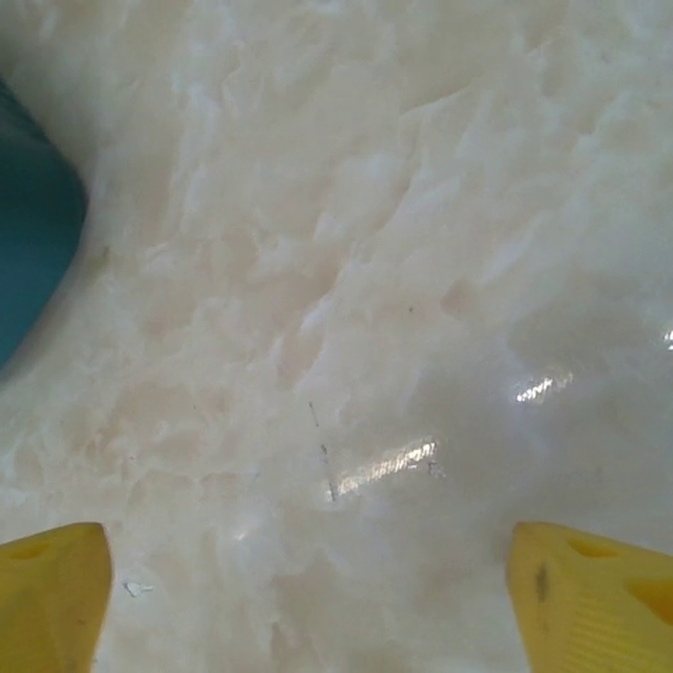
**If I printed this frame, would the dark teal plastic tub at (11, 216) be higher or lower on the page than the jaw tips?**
Higher

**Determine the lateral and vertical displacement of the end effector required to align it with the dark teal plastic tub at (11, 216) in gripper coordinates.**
11.8 centimetres to the left / 2.2 centimetres up

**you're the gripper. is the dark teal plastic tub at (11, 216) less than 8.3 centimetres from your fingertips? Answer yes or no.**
No

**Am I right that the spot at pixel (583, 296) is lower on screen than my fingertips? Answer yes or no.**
No

